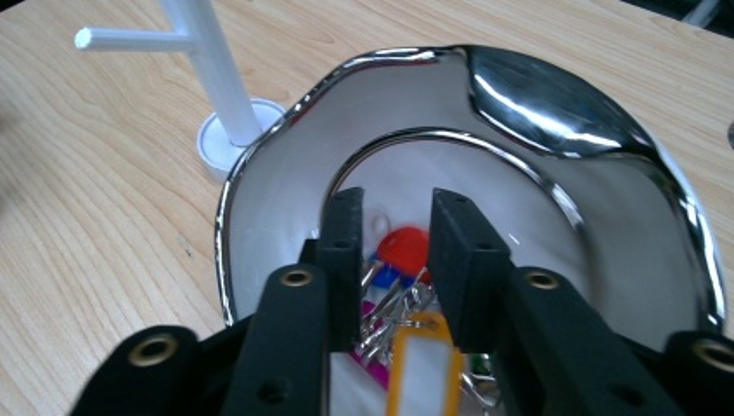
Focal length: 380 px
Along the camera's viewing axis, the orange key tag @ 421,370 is 0.121 m out.
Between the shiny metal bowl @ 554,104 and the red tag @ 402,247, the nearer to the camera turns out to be the shiny metal bowl.
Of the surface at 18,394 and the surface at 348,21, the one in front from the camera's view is the surface at 18,394.
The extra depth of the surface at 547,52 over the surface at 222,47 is 0.094 m.
